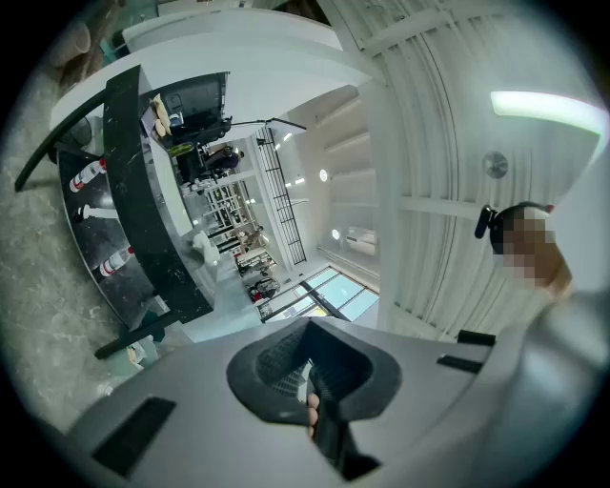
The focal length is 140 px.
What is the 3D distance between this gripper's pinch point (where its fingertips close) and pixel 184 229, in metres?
0.718

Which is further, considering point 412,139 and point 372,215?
point 372,215

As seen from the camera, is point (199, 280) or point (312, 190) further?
point (312, 190)

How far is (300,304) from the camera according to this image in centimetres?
633.9

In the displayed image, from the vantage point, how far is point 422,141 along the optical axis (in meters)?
1.082

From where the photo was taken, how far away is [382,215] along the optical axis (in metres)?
1.766

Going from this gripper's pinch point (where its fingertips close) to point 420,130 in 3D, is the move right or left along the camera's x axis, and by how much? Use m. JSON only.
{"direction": "right", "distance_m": 1.197}

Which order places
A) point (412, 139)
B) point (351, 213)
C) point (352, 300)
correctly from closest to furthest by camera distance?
point (412, 139)
point (352, 300)
point (351, 213)

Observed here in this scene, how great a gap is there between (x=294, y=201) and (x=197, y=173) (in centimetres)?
572.4

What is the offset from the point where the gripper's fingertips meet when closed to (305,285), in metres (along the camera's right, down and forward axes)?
(-0.093, 2.003, 7.038)

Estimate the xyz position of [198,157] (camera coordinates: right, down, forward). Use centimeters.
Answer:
(-127.2, -102.9, 129.3)

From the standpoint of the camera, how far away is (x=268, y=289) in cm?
652.7

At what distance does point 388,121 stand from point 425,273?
6.559 feet

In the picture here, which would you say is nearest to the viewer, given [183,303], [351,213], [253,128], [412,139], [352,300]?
[183,303]

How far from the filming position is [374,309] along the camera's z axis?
5178 mm

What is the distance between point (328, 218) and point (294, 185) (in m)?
2.691

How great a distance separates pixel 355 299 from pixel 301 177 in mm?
6561

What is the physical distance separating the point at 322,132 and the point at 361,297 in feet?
27.555

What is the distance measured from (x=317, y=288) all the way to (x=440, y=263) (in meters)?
5.862

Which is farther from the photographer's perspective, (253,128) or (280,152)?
(280,152)

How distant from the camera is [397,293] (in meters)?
2.268

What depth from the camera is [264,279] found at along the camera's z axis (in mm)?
6689

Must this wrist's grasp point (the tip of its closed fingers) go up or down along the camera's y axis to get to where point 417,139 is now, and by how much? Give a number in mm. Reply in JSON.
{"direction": "up", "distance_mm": 1201}

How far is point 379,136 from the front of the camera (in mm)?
1290

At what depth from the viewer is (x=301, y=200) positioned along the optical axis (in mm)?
7387

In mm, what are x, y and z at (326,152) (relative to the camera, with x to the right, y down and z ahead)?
(1015, -4919, 6754)

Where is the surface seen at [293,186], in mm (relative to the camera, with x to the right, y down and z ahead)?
(-730, -3067, 7124)
